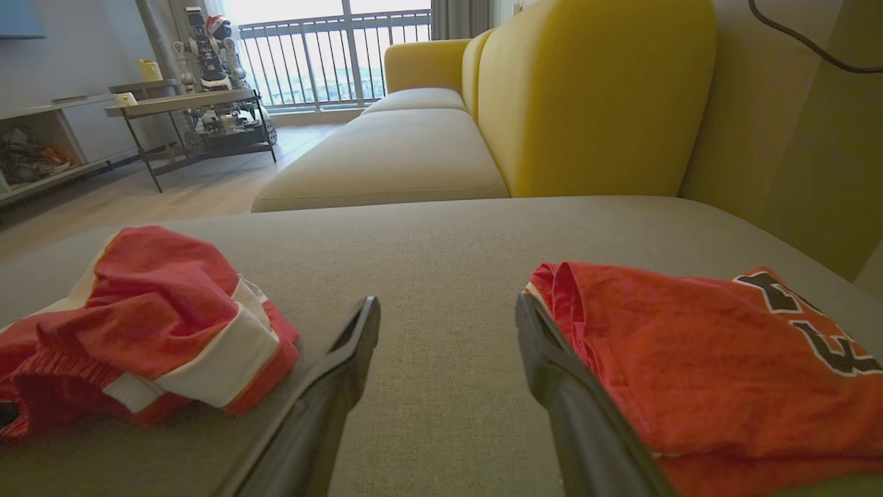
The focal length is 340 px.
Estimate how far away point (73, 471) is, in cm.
19.7
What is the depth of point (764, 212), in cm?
50.3
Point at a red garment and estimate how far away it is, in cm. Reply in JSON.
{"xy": [167, 333], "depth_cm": 17.8}
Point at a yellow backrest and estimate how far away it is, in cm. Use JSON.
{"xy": [596, 67], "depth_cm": 55.2}
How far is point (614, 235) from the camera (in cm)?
39.2
